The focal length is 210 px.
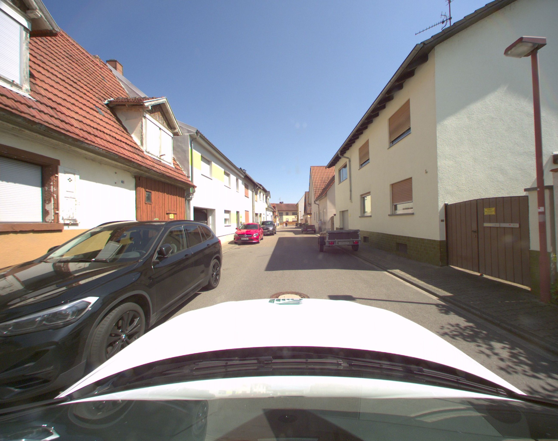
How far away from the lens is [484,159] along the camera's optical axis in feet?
19.9

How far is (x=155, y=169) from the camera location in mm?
7626

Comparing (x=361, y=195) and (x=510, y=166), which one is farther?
(x=361, y=195)

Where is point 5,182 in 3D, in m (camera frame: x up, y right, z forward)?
(0.66, -4.94, 3.72)

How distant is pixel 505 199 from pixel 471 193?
194 cm

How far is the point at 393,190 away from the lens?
28.5 feet

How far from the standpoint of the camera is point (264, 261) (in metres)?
7.82

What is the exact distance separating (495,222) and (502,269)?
100 centimetres

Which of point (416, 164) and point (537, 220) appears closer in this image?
point (537, 220)

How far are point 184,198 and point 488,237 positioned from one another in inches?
430

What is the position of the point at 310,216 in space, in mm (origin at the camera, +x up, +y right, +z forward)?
(625, 5617, 42521)

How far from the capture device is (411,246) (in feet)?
24.3

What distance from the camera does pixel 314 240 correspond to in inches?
626

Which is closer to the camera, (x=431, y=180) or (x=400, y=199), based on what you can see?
(x=431, y=180)

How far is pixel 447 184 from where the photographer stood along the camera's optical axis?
6.07m

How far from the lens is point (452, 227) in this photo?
5812 mm

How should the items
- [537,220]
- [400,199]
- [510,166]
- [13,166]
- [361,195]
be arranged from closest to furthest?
[537,220] → [13,166] → [510,166] → [400,199] → [361,195]

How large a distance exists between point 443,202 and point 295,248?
22.2 ft

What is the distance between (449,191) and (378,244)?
443 cm

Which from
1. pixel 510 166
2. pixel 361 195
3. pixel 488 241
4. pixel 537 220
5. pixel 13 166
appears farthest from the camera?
pixel 361 195

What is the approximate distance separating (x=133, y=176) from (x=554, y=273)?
10187 millimetres

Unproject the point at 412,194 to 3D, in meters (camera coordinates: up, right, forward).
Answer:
(0.83, 4.50, 7.24)

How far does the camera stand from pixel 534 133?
355 centimetres
